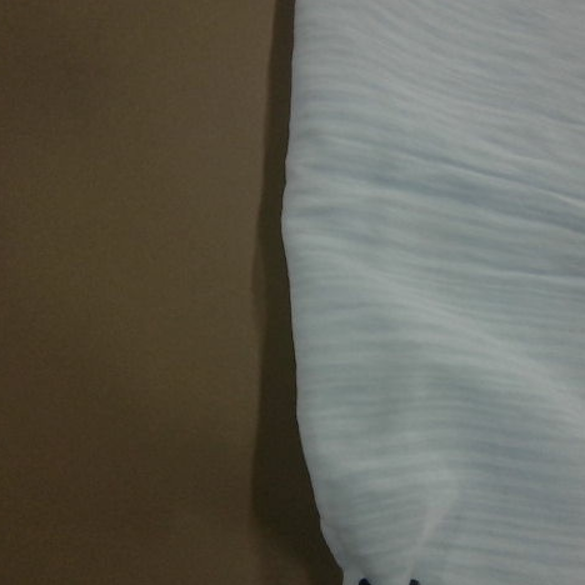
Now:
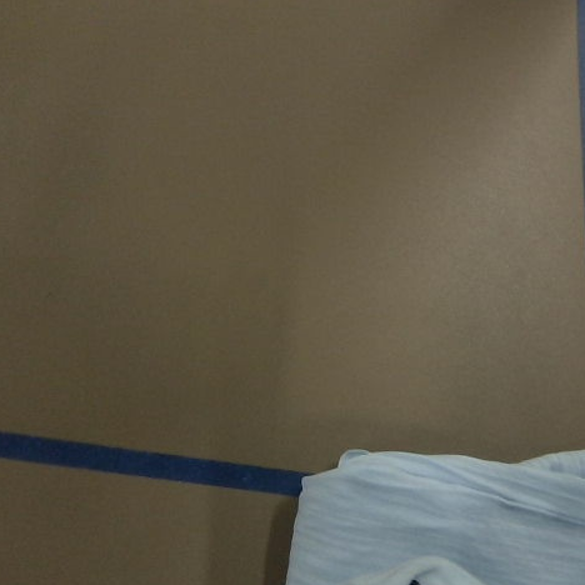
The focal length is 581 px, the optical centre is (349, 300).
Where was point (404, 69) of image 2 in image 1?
out of view
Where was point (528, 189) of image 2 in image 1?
out of view
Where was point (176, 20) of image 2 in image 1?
out of view
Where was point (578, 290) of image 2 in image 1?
out of view
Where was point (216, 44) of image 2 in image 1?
out of view
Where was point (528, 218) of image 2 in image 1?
out of view
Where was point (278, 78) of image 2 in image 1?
out of view
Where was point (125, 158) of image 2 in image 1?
out of view
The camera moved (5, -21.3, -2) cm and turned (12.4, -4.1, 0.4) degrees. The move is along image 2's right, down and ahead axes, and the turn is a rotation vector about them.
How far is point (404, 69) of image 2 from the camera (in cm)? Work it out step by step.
Same point in image 1: out of view, so can't triangulate
Estimated depth ~ 33.8 cm
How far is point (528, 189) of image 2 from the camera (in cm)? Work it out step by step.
Same point in image 1: out of view, so can't triangulate
Estimated depth ~ 32.4 cm
